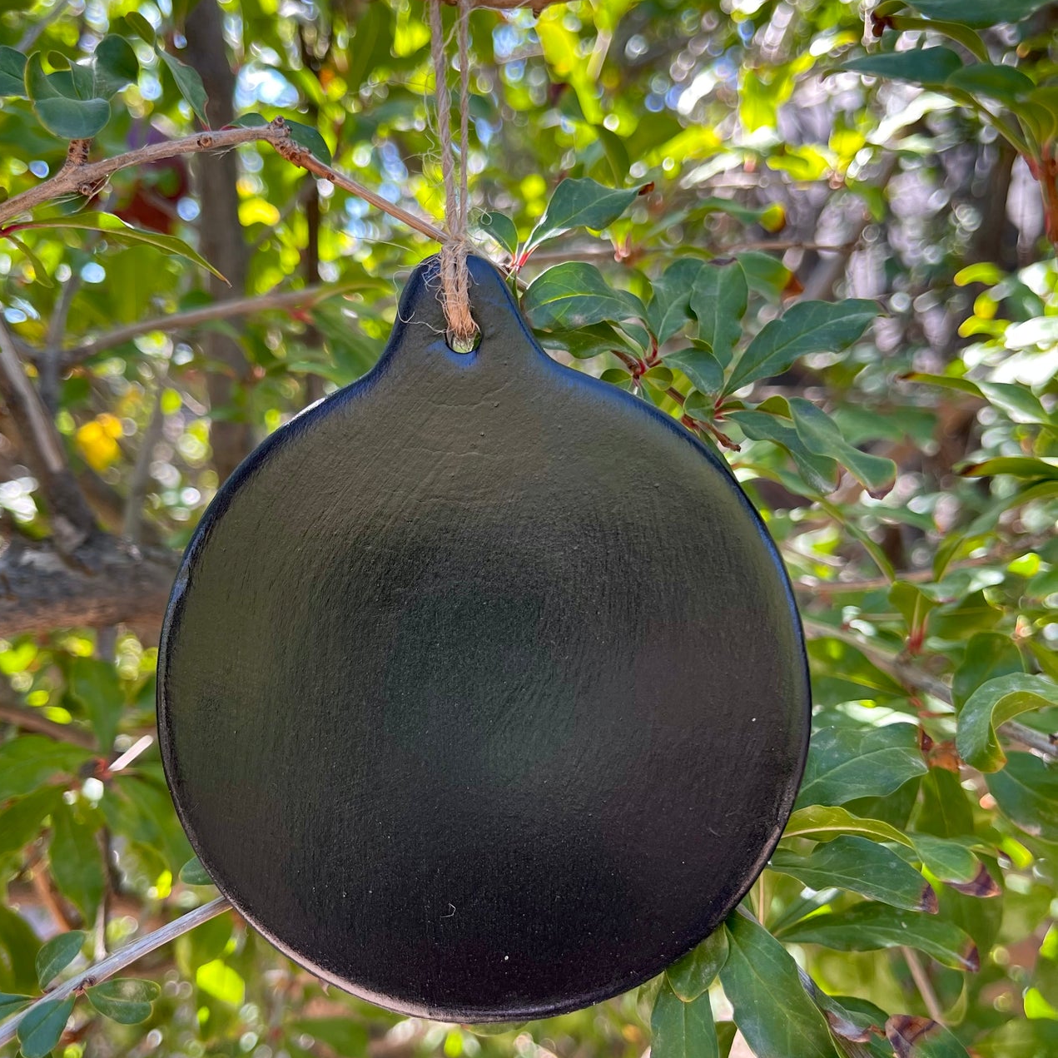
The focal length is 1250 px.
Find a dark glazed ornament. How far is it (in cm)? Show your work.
Position in the image: (479, 680)
Edge pixels: (434, 263), (518, 1014)
Span in the image = sqrt((518 - 434)**2 + (1014 - 263)**2) = 756 px
Real span ~ 11.5 cm
Distance from the camera = focal length * real span / span in the image = 1250 * 11.5 / 756 = 19.0 cm
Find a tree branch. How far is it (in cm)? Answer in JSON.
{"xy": [130, 161], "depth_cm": 18.9}
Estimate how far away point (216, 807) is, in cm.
19.7
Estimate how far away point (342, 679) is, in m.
0.191
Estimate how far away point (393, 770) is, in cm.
19.0
